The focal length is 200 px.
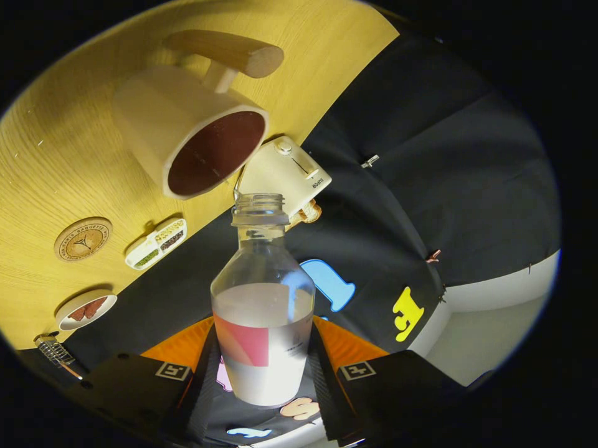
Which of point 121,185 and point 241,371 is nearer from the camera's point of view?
point 241,371

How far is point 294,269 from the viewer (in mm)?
107

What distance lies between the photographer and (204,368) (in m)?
0.064

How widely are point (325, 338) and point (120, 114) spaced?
210mm

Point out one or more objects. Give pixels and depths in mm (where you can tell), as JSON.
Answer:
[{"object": "wooden table", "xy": [52, 167]}, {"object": "round wooden coaster", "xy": [82, 239]}, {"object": "small cream appliance", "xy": [284, 170], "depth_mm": 409}, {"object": "cream cup", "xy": [189, 140]}, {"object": "small white dish", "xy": [85, 308]}, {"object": "clear bottle", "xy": [263, 312]}]

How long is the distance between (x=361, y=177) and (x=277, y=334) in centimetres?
110.0

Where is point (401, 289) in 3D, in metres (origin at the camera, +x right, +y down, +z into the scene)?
(0.593, 0.406, 0.999)

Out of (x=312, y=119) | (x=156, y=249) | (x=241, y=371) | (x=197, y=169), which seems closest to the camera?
(x=241, y=371)

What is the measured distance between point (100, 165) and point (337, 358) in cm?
24.6

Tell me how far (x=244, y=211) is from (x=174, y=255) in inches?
25.44

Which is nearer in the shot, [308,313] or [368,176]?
[308,313]

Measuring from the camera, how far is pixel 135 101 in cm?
6.8

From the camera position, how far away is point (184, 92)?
0.072m

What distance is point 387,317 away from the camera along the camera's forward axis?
0.900m

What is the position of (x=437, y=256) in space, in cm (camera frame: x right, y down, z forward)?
(96.5, 23.2, 115.2)

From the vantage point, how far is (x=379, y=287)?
931 mm

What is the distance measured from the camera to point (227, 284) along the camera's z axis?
0.096 metres

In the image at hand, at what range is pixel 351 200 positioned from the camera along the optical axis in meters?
1.042
